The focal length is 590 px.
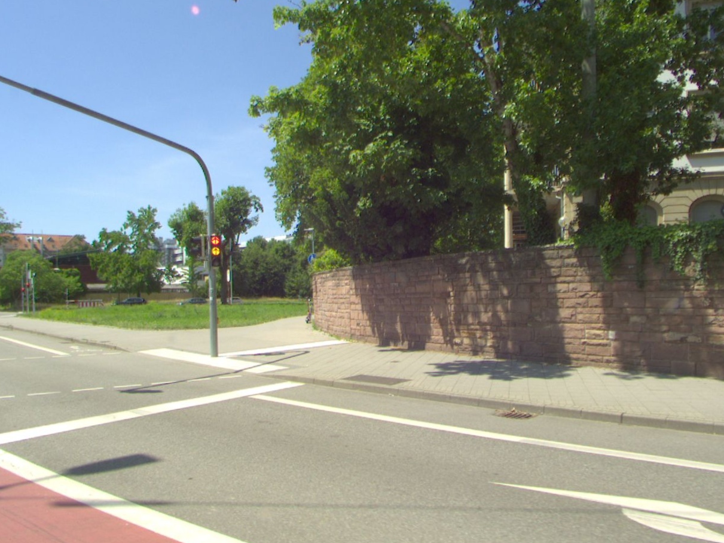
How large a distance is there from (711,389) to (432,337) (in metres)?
6.91

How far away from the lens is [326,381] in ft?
35.6

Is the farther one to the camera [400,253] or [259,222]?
[259,222]

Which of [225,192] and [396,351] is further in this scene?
[225,192]

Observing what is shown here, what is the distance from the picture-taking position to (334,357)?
1470 cm

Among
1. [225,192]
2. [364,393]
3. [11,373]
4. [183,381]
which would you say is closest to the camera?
[364,393]

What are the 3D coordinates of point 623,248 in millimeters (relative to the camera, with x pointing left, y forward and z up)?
(-4807, 10893, 397)

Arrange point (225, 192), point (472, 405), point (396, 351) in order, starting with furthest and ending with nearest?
point (225, 192)
point (396, 351)
point (472, 405)

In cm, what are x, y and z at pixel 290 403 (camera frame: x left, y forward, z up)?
(110, 888, -194)

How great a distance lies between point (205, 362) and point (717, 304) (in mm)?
11041

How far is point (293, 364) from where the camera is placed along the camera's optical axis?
45.1 ft

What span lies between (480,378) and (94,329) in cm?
2169

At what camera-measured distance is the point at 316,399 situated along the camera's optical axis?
9.22m

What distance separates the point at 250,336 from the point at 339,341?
4429 mm

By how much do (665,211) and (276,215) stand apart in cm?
2341

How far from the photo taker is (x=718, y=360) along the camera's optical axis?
9834 millimetres

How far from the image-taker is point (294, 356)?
1525 centimetres

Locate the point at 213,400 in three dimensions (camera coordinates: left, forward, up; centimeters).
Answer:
(233, 910, -195)

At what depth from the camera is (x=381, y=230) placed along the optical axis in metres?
15.6

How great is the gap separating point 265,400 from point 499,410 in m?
3.56

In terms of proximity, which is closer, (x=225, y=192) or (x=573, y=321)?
(x=573, y=321)

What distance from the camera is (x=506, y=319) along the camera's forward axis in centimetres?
1295

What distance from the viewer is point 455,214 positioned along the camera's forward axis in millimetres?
16523
